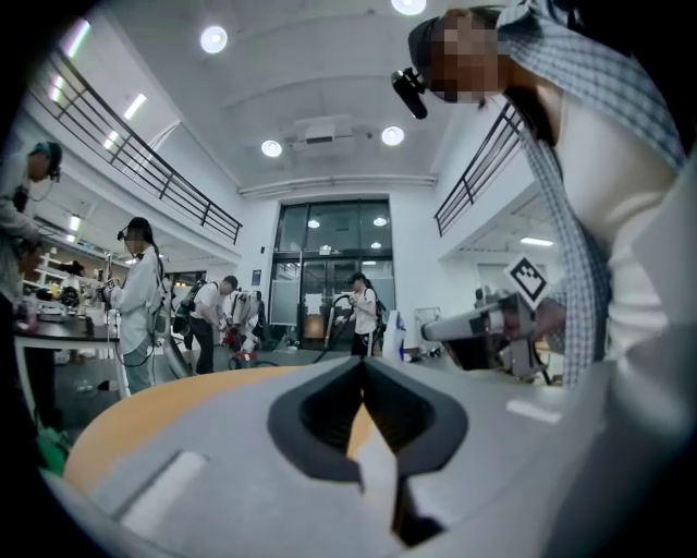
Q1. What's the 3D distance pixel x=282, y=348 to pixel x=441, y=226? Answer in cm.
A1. Approximately 472.4 cm.

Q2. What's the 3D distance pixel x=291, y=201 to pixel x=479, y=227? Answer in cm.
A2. Approximately 460.4 cm.

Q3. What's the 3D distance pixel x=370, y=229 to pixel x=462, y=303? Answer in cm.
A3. Approximately 293.5 cm.

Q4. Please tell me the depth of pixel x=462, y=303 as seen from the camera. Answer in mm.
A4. Depth: 3433 mm.

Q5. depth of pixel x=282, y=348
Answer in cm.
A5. 333.1 cm from the camera.

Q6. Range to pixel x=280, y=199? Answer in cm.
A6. It's roughly 427.4 cm from the lens.

